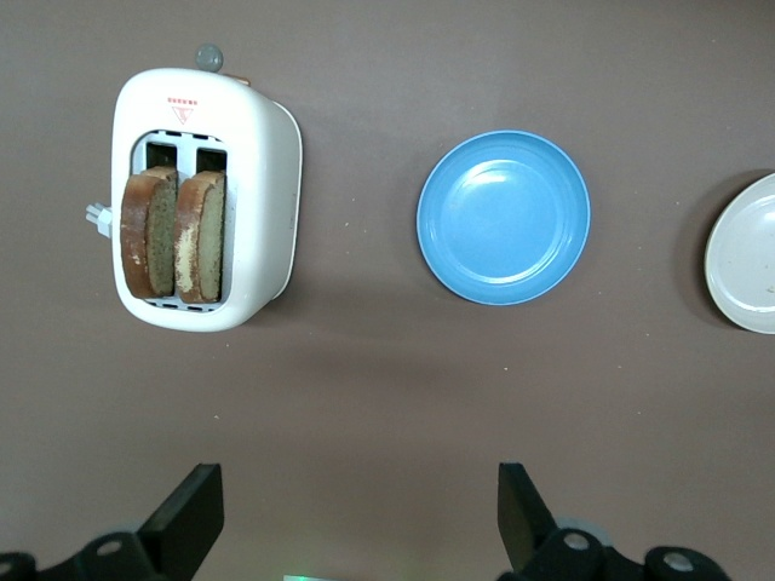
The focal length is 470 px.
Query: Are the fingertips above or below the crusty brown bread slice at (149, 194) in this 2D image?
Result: Below.
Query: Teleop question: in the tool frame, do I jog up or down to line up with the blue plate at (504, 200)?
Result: Up.
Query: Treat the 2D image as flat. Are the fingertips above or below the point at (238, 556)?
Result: Above.
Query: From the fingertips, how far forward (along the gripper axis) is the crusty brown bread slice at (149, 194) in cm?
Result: 19.7 cm.
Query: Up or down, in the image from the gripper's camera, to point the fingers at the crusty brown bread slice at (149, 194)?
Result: Up.
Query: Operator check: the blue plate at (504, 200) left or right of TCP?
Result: Right.
